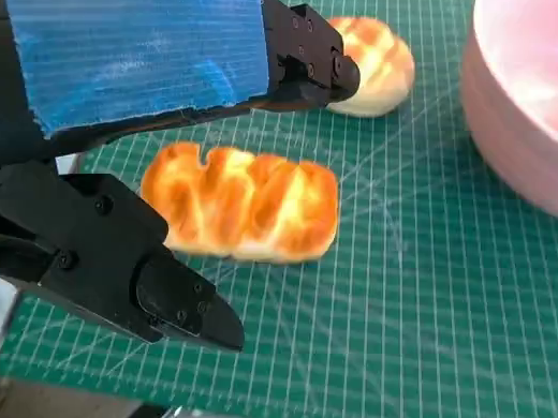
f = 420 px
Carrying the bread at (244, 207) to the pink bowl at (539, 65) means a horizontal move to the right in the frame.
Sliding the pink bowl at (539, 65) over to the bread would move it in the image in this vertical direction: down.
